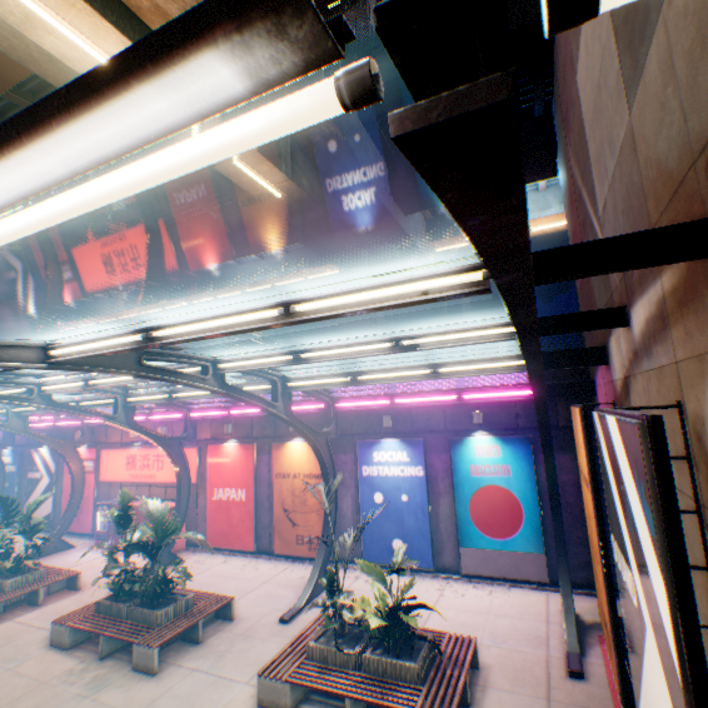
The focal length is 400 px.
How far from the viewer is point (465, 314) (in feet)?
114

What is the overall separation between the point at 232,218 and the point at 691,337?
18.4 metres

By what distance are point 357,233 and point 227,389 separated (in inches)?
335

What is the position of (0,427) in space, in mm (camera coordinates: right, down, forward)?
(-15142, 3110, 17693)

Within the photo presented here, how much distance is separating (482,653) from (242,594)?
25.5 ft

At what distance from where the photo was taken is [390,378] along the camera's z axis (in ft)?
35.9

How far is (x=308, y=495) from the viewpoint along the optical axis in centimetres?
1605

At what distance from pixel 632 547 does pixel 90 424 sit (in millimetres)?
23619

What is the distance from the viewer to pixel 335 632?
875cm

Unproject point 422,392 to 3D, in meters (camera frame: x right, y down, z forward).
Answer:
(2.48, 1.35, 14.41)

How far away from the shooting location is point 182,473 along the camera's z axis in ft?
56.6

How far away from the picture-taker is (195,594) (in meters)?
12.1

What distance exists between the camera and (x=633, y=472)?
261 centimetres

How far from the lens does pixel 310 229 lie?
14.8 meters

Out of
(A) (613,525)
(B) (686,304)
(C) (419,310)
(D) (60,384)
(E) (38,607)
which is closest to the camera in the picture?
(B) (686,304)

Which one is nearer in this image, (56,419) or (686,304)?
(686,304)

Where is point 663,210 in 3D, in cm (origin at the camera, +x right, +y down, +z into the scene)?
(317, -147, 397)

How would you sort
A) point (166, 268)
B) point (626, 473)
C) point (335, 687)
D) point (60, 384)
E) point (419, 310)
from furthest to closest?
1. point (419, 310)
2. point (166, 268)
3. point (60, 384)
4. point (335, 687)
5. point (626, 473)

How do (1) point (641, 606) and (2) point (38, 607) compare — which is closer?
(1) point (641, 606)

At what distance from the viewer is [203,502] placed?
18.5 metres

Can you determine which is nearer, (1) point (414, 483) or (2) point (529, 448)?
(2) point (529, 448)

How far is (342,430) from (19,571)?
11891mm

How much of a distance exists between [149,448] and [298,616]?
12072 millimetres
